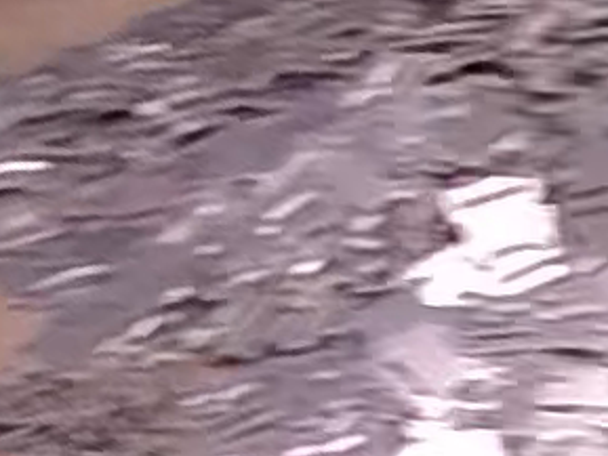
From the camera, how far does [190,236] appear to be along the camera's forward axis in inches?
31.46

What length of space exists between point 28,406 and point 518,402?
253mm

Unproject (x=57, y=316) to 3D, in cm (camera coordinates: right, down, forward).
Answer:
(-14.1, 5.1, 79.8)

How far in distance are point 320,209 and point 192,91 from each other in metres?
0.15

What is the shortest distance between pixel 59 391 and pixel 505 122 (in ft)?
0.95

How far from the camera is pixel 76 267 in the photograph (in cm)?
82.2

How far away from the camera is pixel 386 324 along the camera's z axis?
72.3cm

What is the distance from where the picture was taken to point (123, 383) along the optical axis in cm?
74.6

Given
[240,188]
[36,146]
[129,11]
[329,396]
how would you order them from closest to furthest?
1. [329,396]
2. [240,188]
3. [36,146]
4. [129,11]

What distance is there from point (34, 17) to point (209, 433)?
0.54m

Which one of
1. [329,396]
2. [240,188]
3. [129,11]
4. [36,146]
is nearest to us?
[329,396]

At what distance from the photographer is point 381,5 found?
34.87 inches

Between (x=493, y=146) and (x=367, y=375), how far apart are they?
15.5cm

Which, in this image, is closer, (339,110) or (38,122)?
(339,110)

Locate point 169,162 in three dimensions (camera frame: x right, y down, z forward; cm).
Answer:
(-8.2, -4.0, 85.7)

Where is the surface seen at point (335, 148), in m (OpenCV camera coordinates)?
(0.019, -0.046, 0.803)

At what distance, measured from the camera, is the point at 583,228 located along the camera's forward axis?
2.395ft

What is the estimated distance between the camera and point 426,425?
0.68m

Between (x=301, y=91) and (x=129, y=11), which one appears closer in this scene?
(x=301, y=91)

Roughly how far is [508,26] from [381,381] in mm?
238

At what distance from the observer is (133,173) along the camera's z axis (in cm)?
86.9

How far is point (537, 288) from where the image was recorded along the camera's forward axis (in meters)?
0.72

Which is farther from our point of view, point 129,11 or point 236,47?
point 129,11
